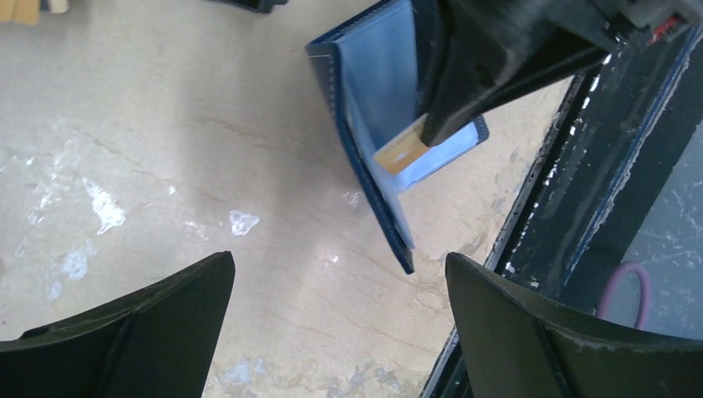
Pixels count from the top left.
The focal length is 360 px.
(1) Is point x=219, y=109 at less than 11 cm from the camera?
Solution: no
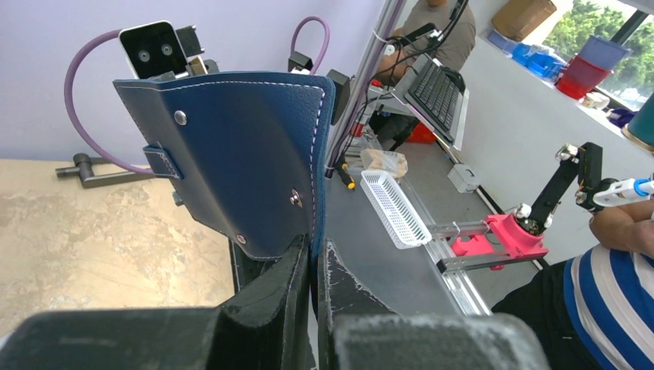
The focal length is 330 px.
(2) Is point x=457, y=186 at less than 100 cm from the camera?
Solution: no
